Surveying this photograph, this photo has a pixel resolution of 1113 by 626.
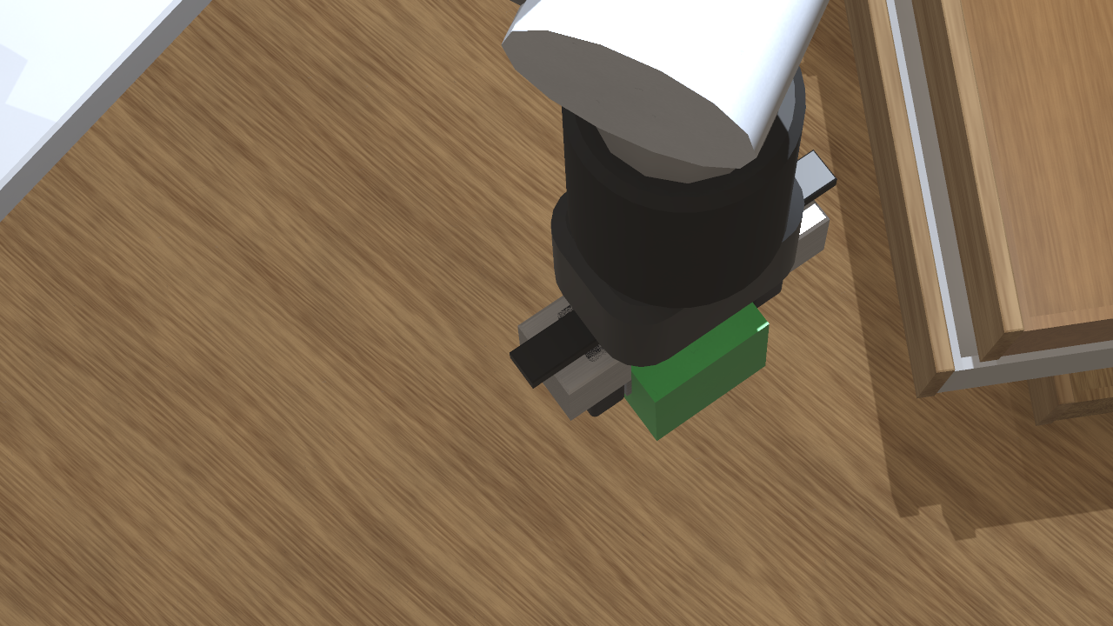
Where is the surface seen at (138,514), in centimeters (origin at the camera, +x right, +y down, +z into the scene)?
(-31.1, 15.0, 189.4)

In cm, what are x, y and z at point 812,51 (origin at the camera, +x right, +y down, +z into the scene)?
(19.8, -20.2, 197.2)

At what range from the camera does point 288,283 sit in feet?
6.339

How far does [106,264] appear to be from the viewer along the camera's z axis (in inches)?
76.18

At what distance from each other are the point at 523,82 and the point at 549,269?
150 millimetres

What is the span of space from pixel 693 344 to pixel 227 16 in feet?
4.010

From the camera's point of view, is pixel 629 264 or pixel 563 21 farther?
pixel 629 264

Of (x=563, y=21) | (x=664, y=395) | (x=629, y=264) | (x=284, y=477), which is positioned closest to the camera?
(x=563, y=21)

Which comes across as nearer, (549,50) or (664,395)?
(549,50)

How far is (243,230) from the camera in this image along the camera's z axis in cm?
194.1

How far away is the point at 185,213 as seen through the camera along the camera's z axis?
194.4 cm

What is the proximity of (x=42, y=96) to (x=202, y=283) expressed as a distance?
3.128ft

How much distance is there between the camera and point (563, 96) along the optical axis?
0.613 meters

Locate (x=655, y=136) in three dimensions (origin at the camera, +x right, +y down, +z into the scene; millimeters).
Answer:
(24, -42, 611)

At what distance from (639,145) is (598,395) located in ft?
0.614

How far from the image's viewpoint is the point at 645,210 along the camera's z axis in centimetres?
66.1

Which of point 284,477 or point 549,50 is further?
point 284,477

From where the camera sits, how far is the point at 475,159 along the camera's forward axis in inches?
76.90

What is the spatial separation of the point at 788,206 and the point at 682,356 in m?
0.118

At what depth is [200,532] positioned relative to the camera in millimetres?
1891

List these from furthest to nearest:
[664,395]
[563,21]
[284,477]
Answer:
[284,477] → [664,395] → [563,21]

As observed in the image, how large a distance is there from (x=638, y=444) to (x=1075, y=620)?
34.7 centimetres

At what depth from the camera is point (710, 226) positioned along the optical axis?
669 mm
